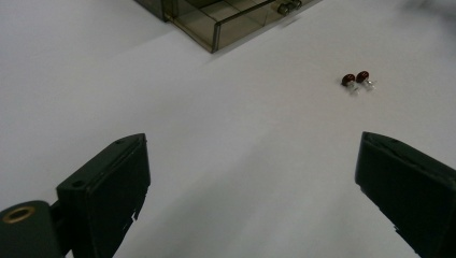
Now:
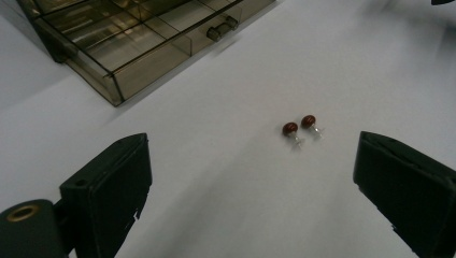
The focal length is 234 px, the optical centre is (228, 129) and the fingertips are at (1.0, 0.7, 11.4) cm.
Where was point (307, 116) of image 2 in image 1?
[362, 71]
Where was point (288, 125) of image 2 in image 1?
[348, 76]
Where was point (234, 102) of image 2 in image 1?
[301, 60]
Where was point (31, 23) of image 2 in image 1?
out of view
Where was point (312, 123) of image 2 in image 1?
[366, 77]
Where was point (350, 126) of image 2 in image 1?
[396, 84]
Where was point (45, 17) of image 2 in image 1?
out of view
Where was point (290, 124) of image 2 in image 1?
[349, 75]
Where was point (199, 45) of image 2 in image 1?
[270, 18]
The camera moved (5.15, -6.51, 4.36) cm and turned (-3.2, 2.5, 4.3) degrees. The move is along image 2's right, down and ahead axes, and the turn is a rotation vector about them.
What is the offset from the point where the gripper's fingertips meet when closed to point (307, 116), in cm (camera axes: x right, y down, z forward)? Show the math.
Same point in image 1: (362, 71)
Lens distortion: small
With the camera's turn undone = (362, 71) rotated by (3.2, -2.5, -4.3) degrees = (346, 49)
Disparity in y = 49 - 116 = -67 px
Pixels from centre = 49 - 129 = -80 px
Depth = (focal length · move down - pixels from centre · move ahead) / disparity = (234 · (-6.51) - (-80) · 4.36) / (-67) = (-1523.34 - (-348.8)) / (-67) = -1174.54 / (-67) = 17.5 cm
Right of the camera = (x - centre x) · depth / focal length = (307 - 228) · 17.5 / 234 = 5.9 cm
Down from the camera = (y - centre y) · depth / focal length = (116 - 129) · 17.5 / 234 = -1.0 cm
From the fingertips = (right, down, depth) - fingertips = (5.9, -1.0, 17.5) - (1.0, 0.7, 11.4) = (4.9, -1.7, 6.1) cm
Would the fingertips close on that exact spot? no
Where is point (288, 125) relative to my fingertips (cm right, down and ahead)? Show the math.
Same point in image 1: (348, 76)
Lens distortion: small
With the camera's turn undone = (348, 76) rotated by (3.2, -2.5, -4.3) degrees = (332, 55)
Disparity in y = 55 - 125 = -70 px
Pixels from centre = 55 - 129 = -74 px
Depth = (focal length · move down - pixels from centre · move ahead) / disparity = (234 · (-6.51) - (-74) · 4.36) / (-70) = (-1523.34 - (-322.64)) / (-70) = -1200.7 / (-70) = 17.2 cm
Right of the camera = (x - centre x) · depth / focal length = (288 - 228) · 17.2 / 234 = 4.4 cm
Down from the camera = (y - centre y) · depth / focal length = (125 - 129) · 17.2 / 234 = -0.3 cm
From the fingertips = (right, down, depth) - fingertips = (4.4, -0.3, 17.2) - (1.0, 0.7, 11.4) = (3.4, -1.0, 5.8) cm
Would the fingertips close on that exact spot? no
